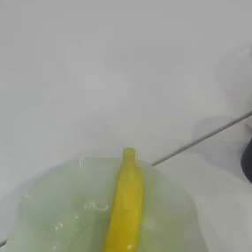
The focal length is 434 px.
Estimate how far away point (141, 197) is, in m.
0.511
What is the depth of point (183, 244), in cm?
49.6
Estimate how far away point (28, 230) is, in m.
0.497
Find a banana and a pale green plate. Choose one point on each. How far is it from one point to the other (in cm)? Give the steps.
Banana: pixel (117, 238), depth ≈ 49.7 cm
Pale green plate: pixel (170, 205), depth ≈ 51.6 cm
Difference across the image ≈ 7.3 cm
Depth difference = 51.6 - 49.7 = 1.9 cm
Total distance = √(difference across the image² + depth difference²) = √(7.3² + 1.9²) = 7.5 cm
